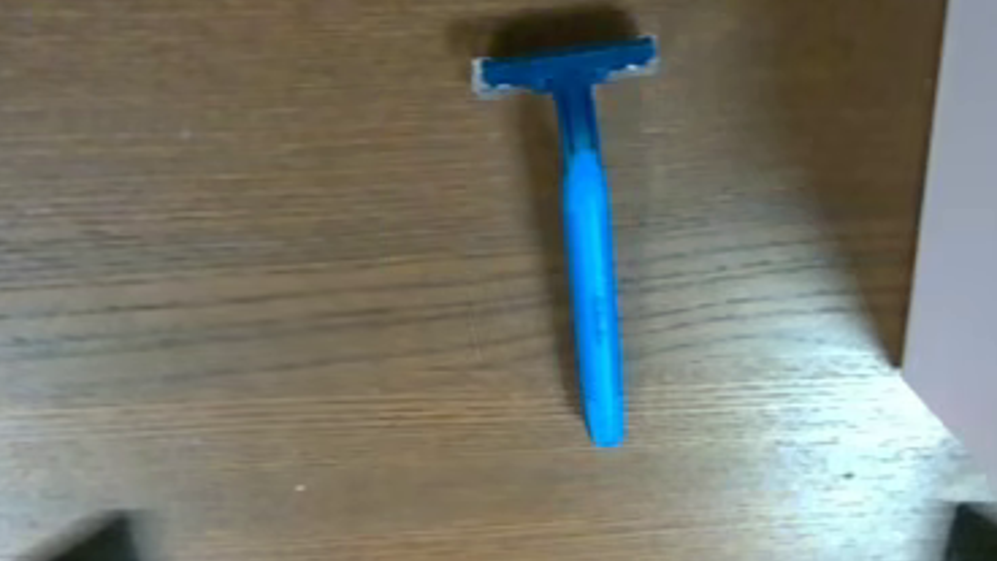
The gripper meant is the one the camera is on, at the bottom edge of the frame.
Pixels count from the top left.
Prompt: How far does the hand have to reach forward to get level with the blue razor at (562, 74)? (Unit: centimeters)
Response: 12.9

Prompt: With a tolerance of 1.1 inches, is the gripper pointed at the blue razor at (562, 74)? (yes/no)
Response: yes

